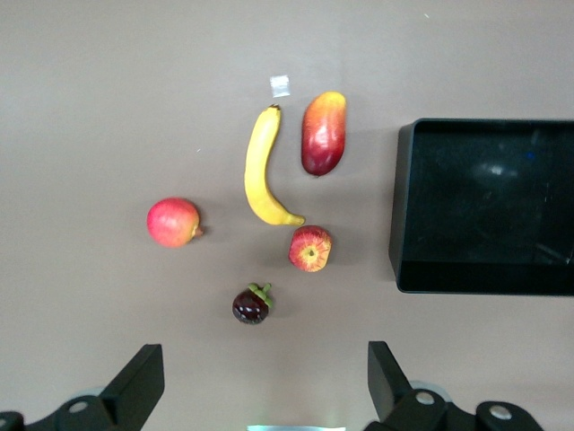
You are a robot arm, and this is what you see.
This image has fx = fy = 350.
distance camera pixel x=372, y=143 about 54.1 centimeters
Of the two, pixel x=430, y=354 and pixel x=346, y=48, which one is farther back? pixel x=430, y=354
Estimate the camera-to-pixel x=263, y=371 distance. about 66.4 centimeters
